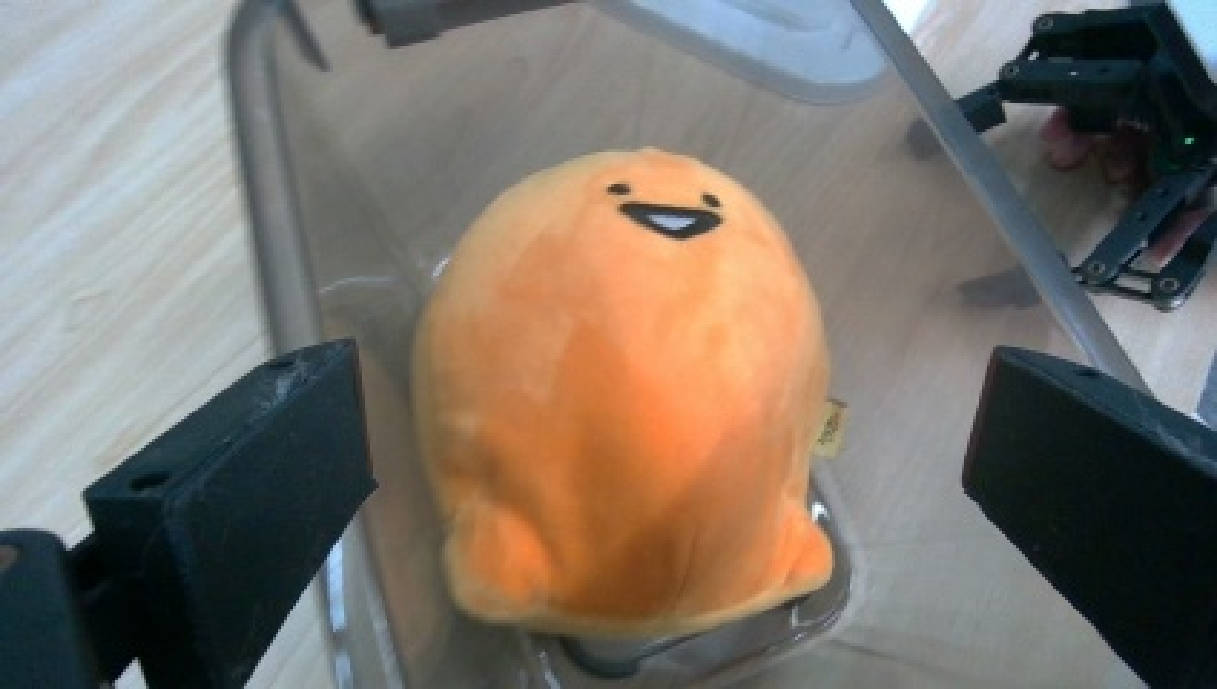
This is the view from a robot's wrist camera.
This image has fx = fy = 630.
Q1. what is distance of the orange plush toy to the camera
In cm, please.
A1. 14.4

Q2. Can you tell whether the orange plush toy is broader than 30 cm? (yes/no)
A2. no

